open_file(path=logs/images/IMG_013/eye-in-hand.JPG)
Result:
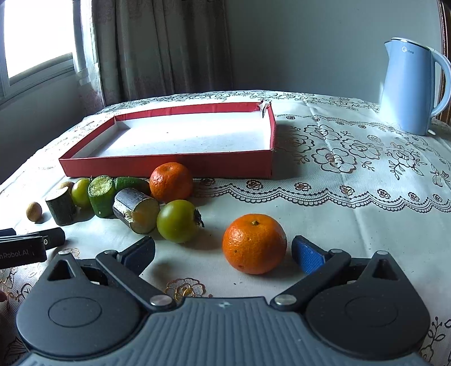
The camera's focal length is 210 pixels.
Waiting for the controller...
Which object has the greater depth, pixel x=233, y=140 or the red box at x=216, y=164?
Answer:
pixel x=233, y=140
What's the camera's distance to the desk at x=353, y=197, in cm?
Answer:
19.7
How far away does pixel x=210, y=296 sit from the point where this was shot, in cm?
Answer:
12.8
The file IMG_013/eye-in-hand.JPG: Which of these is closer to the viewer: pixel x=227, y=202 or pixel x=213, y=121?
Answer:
pixel x=227, y=202
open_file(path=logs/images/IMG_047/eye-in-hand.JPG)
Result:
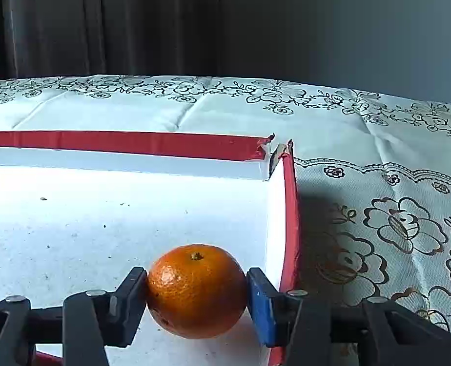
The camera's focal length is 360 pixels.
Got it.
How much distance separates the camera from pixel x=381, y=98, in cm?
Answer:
50.3
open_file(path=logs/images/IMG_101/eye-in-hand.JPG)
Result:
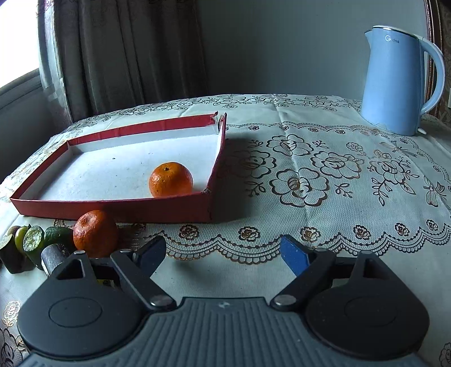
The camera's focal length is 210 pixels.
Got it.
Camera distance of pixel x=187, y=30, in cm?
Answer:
98.0
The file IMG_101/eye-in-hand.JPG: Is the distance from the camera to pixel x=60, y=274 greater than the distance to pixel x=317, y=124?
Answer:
No
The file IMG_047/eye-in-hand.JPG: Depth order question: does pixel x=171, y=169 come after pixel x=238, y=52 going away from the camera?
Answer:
No
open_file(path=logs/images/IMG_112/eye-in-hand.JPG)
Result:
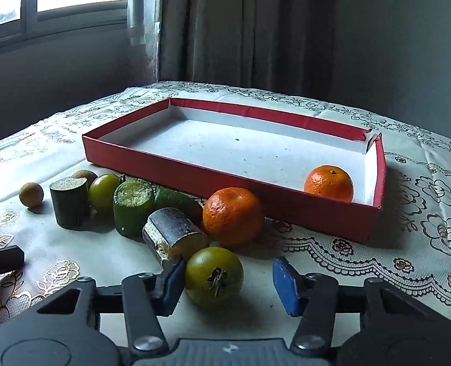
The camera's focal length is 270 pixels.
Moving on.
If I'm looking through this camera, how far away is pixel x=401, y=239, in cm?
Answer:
19.9
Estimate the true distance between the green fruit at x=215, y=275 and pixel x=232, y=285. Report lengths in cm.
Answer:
1.1
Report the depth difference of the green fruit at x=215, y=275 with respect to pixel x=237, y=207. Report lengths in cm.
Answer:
-6.5
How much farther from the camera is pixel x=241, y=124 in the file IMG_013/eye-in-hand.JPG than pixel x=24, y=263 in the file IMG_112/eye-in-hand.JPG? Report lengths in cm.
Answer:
20.5
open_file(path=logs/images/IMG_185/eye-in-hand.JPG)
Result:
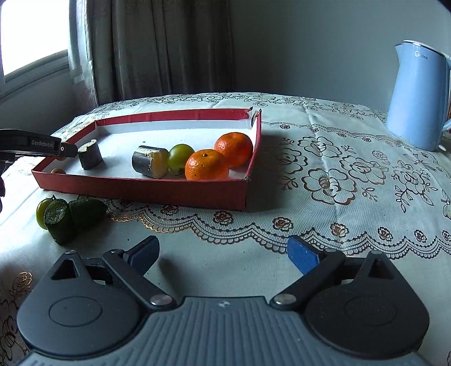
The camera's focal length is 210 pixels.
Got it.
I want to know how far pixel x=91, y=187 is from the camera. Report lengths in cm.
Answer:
20.2
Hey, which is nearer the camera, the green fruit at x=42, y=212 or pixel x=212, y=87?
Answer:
green fruit at x=42, y=212
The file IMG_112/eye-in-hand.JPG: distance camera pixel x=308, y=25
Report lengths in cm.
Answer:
106.5
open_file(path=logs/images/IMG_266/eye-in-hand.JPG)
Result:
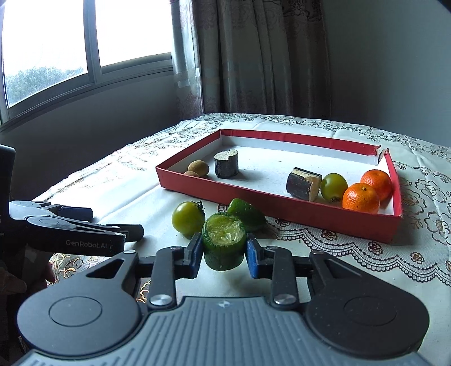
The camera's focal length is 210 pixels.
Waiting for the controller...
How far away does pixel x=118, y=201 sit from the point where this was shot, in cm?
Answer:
29.2
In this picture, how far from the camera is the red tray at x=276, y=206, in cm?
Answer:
21.1
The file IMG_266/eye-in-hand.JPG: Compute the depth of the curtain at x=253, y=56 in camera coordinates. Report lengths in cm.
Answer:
78.0
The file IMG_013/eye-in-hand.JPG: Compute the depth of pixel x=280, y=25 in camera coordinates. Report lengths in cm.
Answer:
92.5
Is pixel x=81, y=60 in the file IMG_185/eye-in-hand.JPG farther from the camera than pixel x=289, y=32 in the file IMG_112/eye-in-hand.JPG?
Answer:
No
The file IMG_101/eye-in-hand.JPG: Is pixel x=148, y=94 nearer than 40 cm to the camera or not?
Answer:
No
